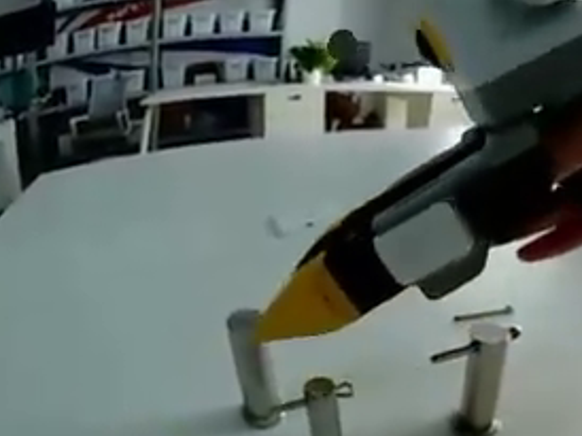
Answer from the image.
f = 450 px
Would you say the point at x=90, y=258 sits under 20 centimeters away from the camera?

no

The point at x=285, y=130 or the point at x=438, y=141, which one's closer?

the point at x=438, y=141

Let me know how far beyond the point at x=538, y=424 the point at x=179, y=77 sits along the viewing direction.

469.9 centimeters

Which one is deeper in the image, the point at x=495, y=392 or the point at x=109, y=24?

the point at x=109, y=24

